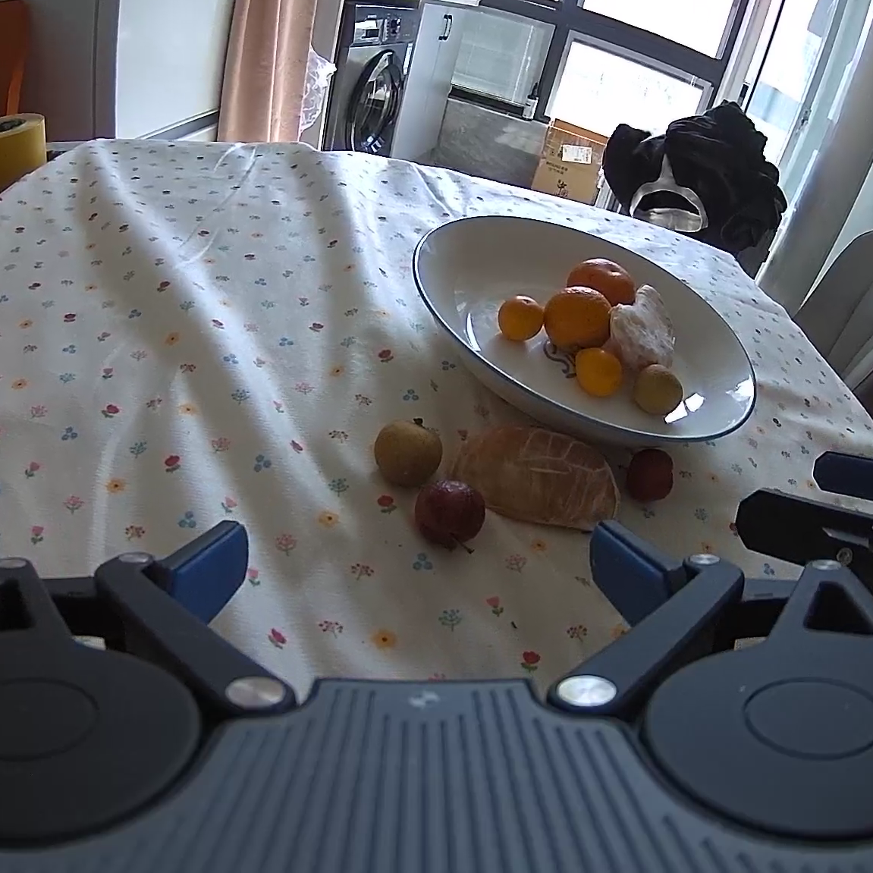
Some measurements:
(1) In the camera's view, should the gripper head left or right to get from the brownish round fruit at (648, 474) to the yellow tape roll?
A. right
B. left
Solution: B. left
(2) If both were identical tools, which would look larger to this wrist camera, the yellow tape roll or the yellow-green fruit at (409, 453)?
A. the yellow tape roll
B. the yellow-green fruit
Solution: B. the yellow-green fruit
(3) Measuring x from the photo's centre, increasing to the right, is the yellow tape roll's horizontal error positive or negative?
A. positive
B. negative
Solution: B. negative
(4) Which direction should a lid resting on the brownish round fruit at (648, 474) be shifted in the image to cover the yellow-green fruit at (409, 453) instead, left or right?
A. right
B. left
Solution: B. left
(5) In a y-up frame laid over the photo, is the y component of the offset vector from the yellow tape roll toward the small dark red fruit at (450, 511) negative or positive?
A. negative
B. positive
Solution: A. negative
